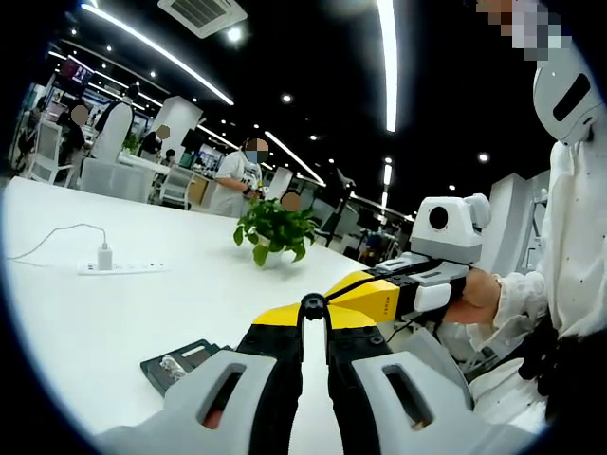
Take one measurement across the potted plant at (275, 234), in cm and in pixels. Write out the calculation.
Actual size ≈ 29.1 cm
Edge pixels: (237, 224), (304, 243)
Apparent size = √((304 - 237)² + (243 - 224)²) = 70 px
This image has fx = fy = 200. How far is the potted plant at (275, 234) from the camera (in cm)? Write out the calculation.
Depth = focal length × actual size / apparent size = 200 × 29.1 / 70 = 83.1 cm
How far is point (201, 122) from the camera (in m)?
4.982
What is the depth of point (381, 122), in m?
3.010
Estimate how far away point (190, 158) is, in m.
3.354
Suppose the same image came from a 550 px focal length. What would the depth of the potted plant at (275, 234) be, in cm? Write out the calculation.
Depth = focal length × actual size / apparent size = 550 × 29.1 / 70 = 228.6 cm
